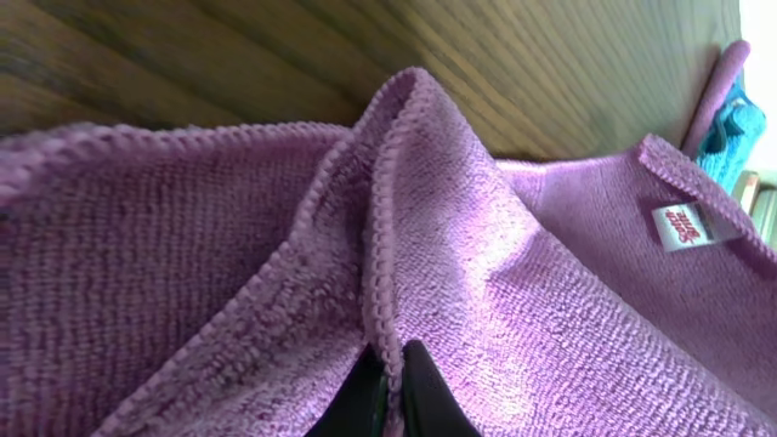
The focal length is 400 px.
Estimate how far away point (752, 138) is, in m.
0.38
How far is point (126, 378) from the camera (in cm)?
7.5
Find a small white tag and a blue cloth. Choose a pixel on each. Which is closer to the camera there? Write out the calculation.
Small white tag: at (692, 228), depth: about 17.6 cm
Blue cloth: at (737, 128), depth: about 35.4 cm
Compare the depths: 17.6 < 35.4
Closer: small white tag
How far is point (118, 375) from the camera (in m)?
0.07
